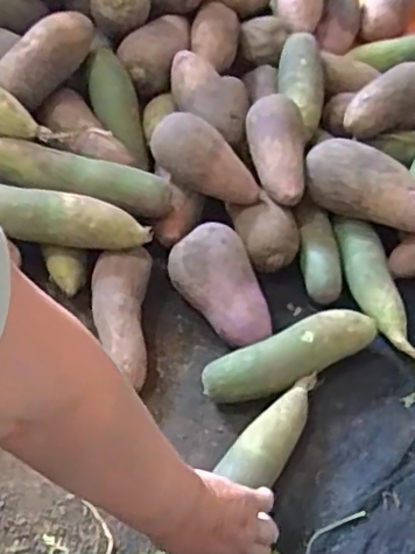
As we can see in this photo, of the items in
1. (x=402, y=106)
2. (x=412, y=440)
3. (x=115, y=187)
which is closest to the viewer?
(x=412, y=440)

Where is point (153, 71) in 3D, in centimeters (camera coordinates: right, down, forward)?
(-6.7, -25.3, 86.7)

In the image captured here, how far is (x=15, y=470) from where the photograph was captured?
0.67 metres

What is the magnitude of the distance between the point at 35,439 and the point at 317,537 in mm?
394

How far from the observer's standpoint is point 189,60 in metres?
0.84

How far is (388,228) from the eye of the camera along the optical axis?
0.80 metres

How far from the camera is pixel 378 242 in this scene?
31.64 inches

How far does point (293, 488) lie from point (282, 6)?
683mm

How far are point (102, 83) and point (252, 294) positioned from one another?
0.32m

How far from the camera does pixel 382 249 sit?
0.80 m

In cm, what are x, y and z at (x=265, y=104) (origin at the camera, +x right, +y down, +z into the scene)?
(7.0, -20.4, 83.2)

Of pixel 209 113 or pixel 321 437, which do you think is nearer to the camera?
pixel 321 437

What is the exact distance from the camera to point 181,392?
0.73 metres

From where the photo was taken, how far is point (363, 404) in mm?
717

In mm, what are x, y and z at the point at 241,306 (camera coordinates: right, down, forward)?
(38, 33, 734)

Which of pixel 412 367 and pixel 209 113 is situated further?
pixel 209 113

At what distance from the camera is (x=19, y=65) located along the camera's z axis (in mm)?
780

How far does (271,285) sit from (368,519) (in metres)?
0.31

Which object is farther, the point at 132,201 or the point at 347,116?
the point at 347,116

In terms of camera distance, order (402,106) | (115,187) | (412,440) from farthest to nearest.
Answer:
1. (402,106)
2. (115,187)
3. (412,440)

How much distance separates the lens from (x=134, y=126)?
2.739ft

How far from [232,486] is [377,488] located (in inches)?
7.73

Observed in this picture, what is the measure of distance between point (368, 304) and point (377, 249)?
83 millimetres
